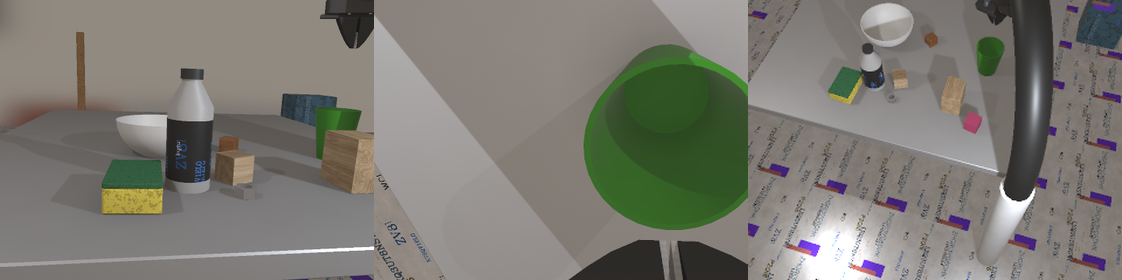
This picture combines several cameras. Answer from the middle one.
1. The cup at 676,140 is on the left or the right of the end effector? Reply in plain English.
Horizontally, the cup at 676,140 is offset from the gripper to the right.
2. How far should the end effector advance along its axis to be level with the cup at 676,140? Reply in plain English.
Projected onto the approach axis, the distance from the fingertips to the cup at 676,140 comes to 195 mm.
